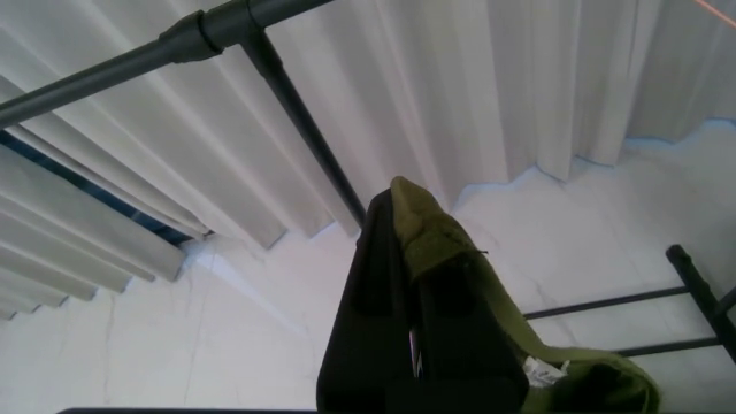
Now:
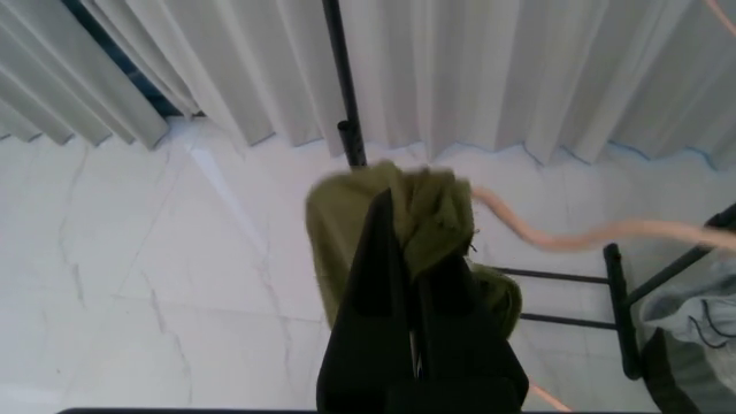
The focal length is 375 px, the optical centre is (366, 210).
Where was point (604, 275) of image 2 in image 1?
[679, 283]
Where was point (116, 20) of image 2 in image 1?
[110, 176]
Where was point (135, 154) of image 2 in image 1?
[159, 289]
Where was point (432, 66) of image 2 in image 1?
[422, 126]
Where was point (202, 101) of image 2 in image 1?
[209, 221]
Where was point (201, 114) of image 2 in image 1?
[212, 232]
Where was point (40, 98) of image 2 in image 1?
[59, 265]
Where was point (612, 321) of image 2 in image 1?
[712, 334]
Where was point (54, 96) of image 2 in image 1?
[71, 259]
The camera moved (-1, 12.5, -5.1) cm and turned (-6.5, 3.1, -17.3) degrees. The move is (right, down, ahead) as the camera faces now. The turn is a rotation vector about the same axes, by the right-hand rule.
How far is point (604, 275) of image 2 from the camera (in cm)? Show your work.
Same point in image 1: (679, 283)
Lens distortion: small
Without the rotation = (679, 283) rotated by (6.5, -3.1, 17.3) degrees = (612, 319)
Parallax in y = 319 - 275 = 44 px
Pixels from centre = 319 - 210 = 109 px
Depth = (focal length * move down - pixels from centre * move ahead) / parallax = (375 * 12.5 - 109 * (-5.1)) / 44 = (4687.5 - (-555.9)) / 44 = 5243.4 / 44 = 119.2 cm
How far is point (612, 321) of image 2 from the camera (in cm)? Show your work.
Same point in image 1: (712, 334)
Lens distortion: small
Without the rotation = (712, 334) rotated by (6.5, -3.1, 17.3) degrees = (622, 370)
Parallax in y = 370 - 321 = 49 px
Pixels from centre = 370 - 210 = 160 px
Depth = (focal length * move down - pixels from centre * move ahead) / parallax = (375 * 12.5 - 160 * (-5.1)) / 49 = (4687.5 - (-816)) / 49 = 5503.5 / 49 = 112.3 cm
